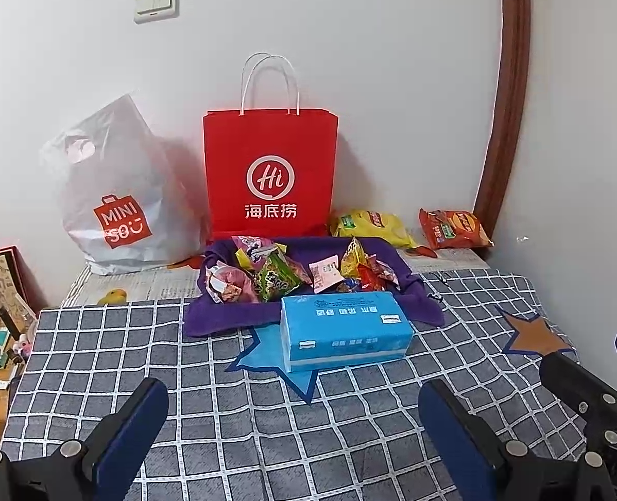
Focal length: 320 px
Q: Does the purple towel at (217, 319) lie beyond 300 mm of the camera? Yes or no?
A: yes
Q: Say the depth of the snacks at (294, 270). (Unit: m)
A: Maybe 0.499 m.
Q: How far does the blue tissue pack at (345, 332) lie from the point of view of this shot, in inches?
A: Depth: 14.1 in.
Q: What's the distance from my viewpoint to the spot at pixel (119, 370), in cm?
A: Close to 33.3 cm.
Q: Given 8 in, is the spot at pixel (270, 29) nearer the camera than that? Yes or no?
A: no
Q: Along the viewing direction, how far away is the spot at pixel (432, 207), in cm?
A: It's roughly 77.8 cm from the lens.
